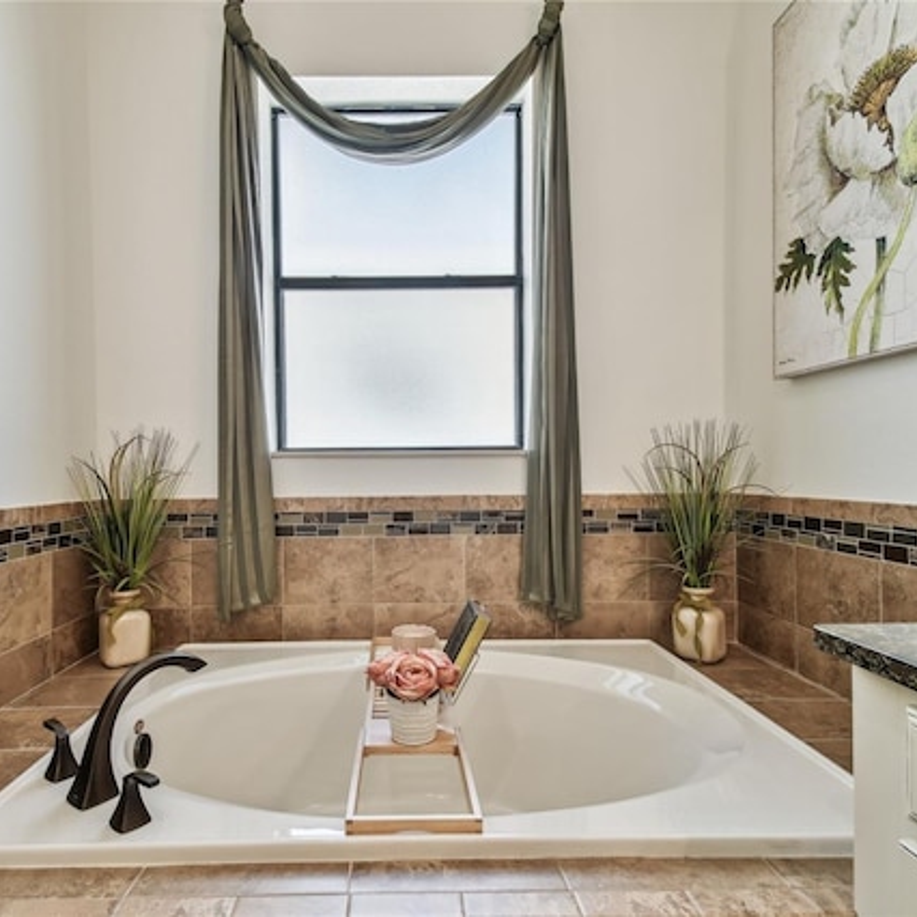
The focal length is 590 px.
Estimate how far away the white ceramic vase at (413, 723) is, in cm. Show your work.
Endpoints: (386, 707), (440, 707)
Real size ≈ 11.6 cm
Size in the image = 440 − 386 = 54 px
Depth = focal length × real size / size in the image = 590 × 11.6 / 54 = 126.7 cm
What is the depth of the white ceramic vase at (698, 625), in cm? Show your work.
Endpoints: (698, 587), (698, 663)
Real size ≈ 23.0 cm
Size in the image = 663 − 587 = 76 px
Depth = focal length × real size / size in the image = 590 × 23.0 / 76 = 178.6 cm
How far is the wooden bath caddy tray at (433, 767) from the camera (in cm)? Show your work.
Endpoints: (372, 671), (372, 834)
Real size ≈ 33.4 cm
Size in the image = 834 − 671 = 163 px
Depth = focal length × real size / size in the image = 590 × 33.4 / 163 = 120.9 cm
